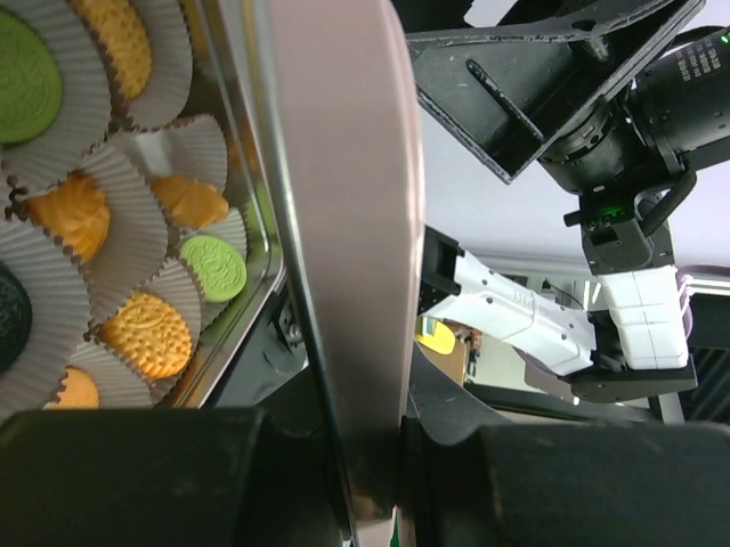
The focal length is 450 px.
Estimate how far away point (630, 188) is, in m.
0.298
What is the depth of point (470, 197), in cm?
87.3
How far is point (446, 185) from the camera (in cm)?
86.2
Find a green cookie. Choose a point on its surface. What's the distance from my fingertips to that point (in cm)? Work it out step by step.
Where the fingertips would meet: pixel (373, 331), depth ~ 14.9 cm
Green cookie: pixel (31, 88), depth ~ 16.6 cm
Ahead = object depth - fingertip depth = 16.6 - 14.9 = 1.7 cm
Right of the fingertips ~ -12.9 cm
Down from the fingertips ~ -8.9 cm
Distance = sqrt(ahead**2 + right**2 + down**2) = sqrt(1.7**2 + (-12.9)**2 + (-8.9)**2) = 15.8 cm
